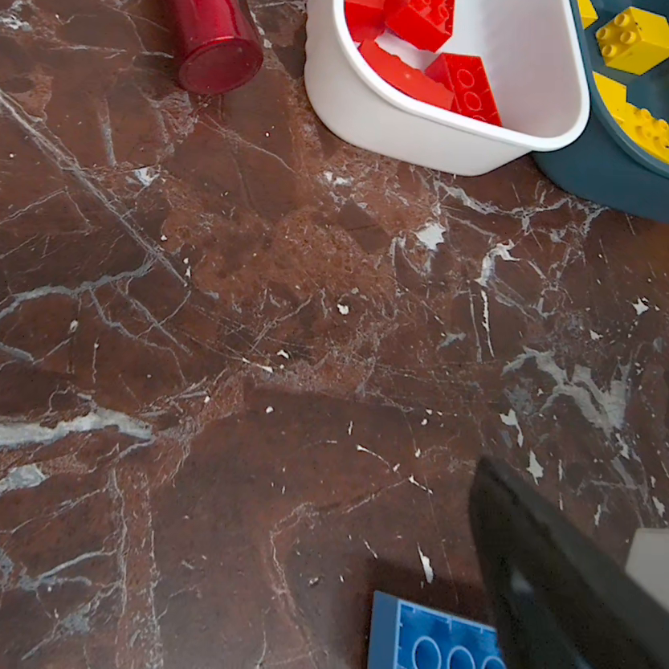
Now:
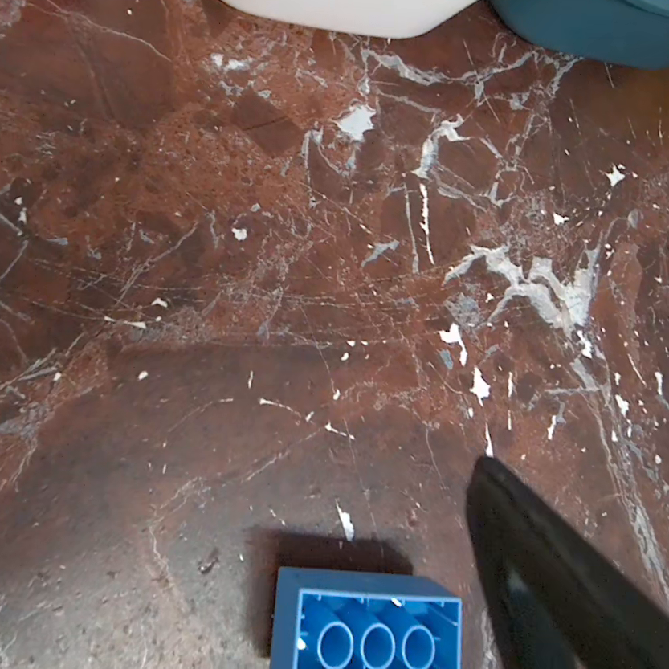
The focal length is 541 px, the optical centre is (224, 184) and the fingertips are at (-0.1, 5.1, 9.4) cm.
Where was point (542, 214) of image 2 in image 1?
[580, 329]
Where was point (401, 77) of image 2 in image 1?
[465, 205]
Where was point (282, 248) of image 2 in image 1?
[375, 325]
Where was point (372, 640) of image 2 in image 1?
[455, 660]
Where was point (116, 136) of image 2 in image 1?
[255, 222]
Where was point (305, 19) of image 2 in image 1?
[394, 153]
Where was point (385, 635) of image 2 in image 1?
[466, 658]
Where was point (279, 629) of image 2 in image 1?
[377, 640]
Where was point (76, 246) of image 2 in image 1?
[224, 300]
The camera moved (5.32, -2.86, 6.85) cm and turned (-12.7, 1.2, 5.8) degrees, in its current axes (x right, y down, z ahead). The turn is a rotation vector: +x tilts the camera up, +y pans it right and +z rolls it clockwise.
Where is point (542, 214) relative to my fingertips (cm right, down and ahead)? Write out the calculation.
In image 1: (580, 329)
Lens distortion: small, but non-square pixels can throw off triangulation
Depth by eye ≈ 27.4 cm
Right of the camera = (x − centre x) × depth ÷ focal length = (542 − 224) × 27.4 ÷ 541 = 16.1 cm
Down from the camera = (y − centre y) × depth ÷ focal length = (214 − 184) × 27.4 ÷ 541 = 1.5 cm
From the fingertips = (right, down, depth) − fingertips = (16.1, 1.5, 27.4) − (-0.1, 5.1, 9.4) = (16.2, -3.6, 18.0) cm
Would closing now pinch that exact spot? no
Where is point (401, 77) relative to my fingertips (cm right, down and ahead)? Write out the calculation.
In image 1: (465, 205)
Lens distortion: small
With the camera's turn undone = (465, 205) rotated by (12.7, -1.2, -5.8) degrees = (451, 60)
Disparity in x = 451 − 401 = 50 px
Pixels from centre = 451 − 224 = 227 px
Depth = (focal length × move right − pixels from centre × move ahead) ÷ disparity = (541 × 5.32 − 227 × 6.85) ÷ 50 = (2878.12 − 1554.95) ÷ 50 = 1323.17 ÷ 50 = 26.5 cm
Right of the camera ≈ 8.7 cm
Down from the camera ≈ -4.9 cm
From the fingertips = (right, down, depth) − fingertips = (8.7, -4.9, 26.5) − (-0.1, 5.1, 9.4) = (8.8, -10.0, 17.1) cm
Would closing now pinch that exact spot? no
